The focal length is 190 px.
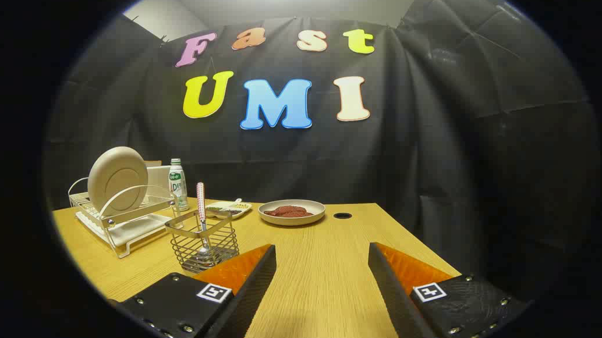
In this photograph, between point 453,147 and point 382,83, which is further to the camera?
point 382,83

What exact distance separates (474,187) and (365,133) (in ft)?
1.81

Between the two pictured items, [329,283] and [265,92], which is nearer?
[329,283]

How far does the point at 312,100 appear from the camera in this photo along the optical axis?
0.86m

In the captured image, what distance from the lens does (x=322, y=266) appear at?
263 mm

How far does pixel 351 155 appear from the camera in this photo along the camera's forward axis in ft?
2.73

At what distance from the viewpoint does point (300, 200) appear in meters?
0.64

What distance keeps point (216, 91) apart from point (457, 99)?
1.14 meters

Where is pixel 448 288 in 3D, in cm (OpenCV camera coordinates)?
(6.7, 6.6, 5.1)

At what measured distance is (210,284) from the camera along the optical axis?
0.07m

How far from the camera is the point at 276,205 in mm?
614

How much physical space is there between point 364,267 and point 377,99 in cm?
85.7

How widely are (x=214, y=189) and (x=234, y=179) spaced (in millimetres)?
130

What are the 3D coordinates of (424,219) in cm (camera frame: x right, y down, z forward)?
(53.1, 25.3, 67.9)

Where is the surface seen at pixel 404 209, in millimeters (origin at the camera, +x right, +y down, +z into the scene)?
(472, 217, 768)

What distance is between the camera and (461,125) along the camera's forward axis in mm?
533

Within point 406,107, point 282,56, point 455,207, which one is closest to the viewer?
point 455,207

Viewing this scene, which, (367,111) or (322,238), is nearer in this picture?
(322,238)

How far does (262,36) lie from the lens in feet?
2.86

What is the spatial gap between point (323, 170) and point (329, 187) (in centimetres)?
9.1

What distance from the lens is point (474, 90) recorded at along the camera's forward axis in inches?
16.08

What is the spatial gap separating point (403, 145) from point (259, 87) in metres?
0.77

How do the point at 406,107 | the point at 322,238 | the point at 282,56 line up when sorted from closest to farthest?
the point at 322,238 < the point at 406,107 < the point at 282,56
